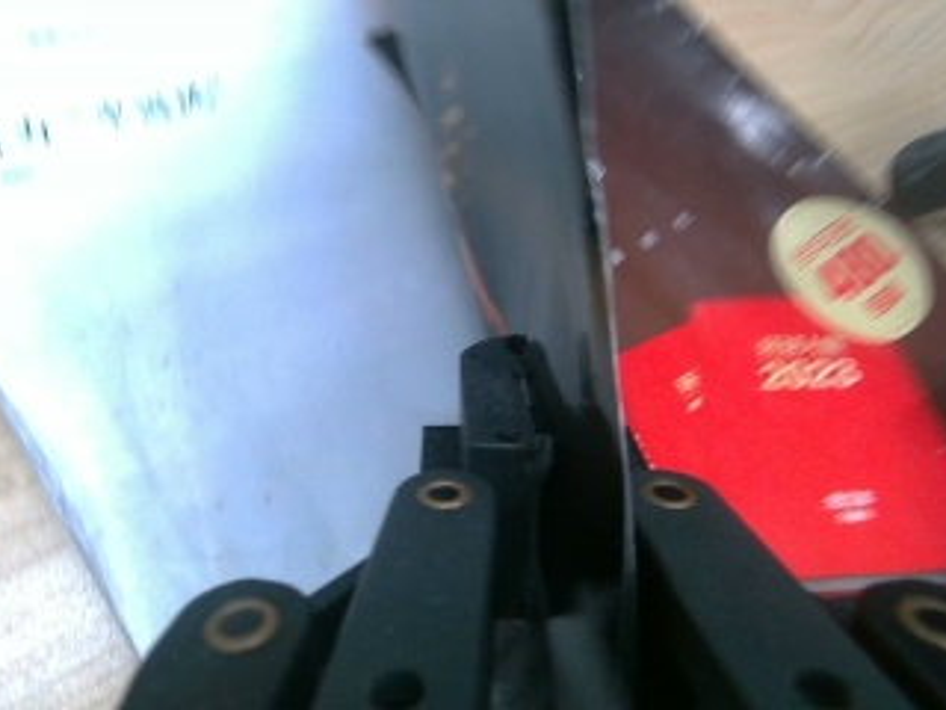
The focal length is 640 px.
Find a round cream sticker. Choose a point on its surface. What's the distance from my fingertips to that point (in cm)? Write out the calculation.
Where the fingertips would meet: pixel (507, 398), depth ≈ 11.4 cm
Round cream sticker: pixel (846, 258), depth ≈ 17.0 cm
Ahead = object depth - fingertip depth = 17.0 - 11.4 = 5.6 cm
Right of the fingertips ≈ 9.6 cm
Down from the fingertips ≈ -3.3 cm
Straight-line distance = sqrt(ahead^2 + right^2 + down^2) = sqrt(5.6^2 + 9.6^2 + (-3.3)^2) = 11.6 cm
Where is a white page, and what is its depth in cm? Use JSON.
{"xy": [155, 164], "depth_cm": 14.4}
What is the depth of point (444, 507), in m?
0.071
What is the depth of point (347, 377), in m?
0.117
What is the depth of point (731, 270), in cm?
16.0
